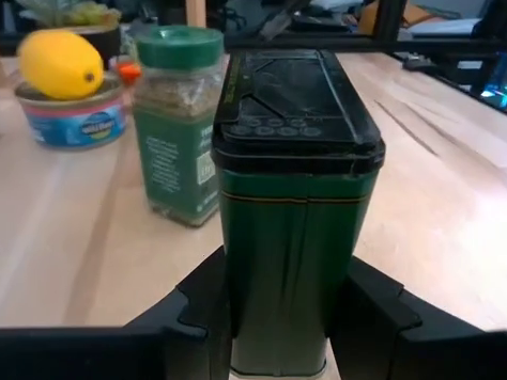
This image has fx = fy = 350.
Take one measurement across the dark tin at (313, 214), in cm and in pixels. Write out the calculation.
True size ≈ 2.7 cm
Endpoints: (220, 214), (365, 214)
Size in pixels = 365 - 220 = 145 px
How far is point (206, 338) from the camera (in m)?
0.05
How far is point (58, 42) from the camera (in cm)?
25.1
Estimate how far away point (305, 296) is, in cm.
7.6
